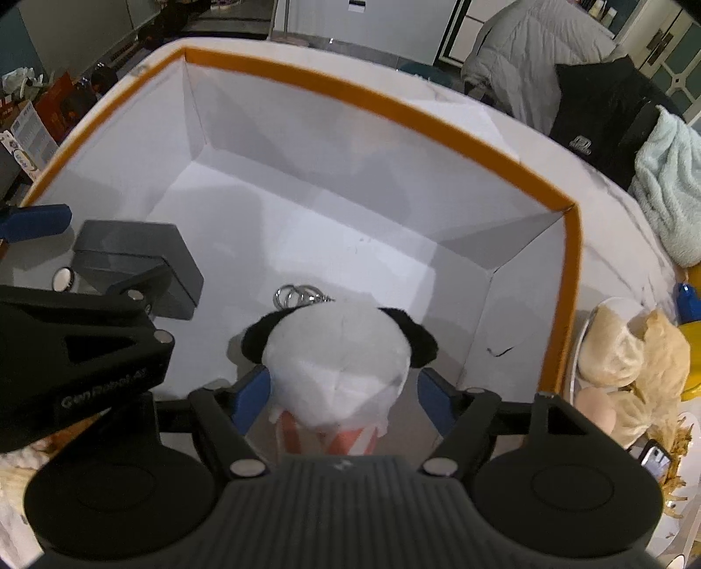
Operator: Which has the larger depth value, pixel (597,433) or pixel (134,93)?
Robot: pixel (134,93)
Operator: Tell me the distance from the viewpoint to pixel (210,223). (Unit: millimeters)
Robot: ~243 mm
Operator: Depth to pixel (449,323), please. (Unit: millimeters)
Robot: ~243 mm
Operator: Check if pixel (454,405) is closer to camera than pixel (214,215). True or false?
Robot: true
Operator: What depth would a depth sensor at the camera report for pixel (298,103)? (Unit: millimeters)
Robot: ~200 mm
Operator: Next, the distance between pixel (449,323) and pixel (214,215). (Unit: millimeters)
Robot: ~207 mm
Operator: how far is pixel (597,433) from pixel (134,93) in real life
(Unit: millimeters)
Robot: ~300 mm
